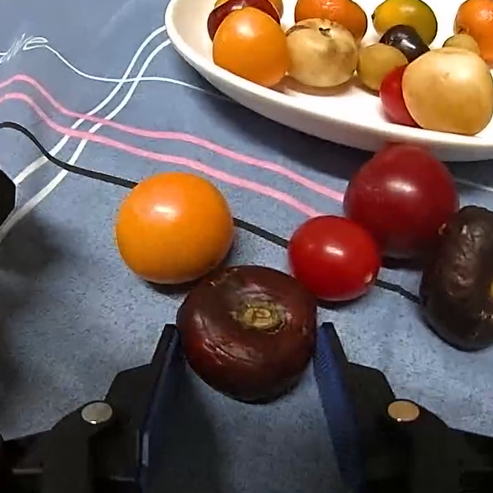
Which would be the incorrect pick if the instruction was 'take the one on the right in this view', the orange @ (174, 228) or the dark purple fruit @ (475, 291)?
The orange
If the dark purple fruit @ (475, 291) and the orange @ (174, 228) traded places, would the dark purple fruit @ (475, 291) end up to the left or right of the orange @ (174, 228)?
Left
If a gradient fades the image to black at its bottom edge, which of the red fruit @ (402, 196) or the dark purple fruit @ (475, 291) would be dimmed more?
The dark purple fruit
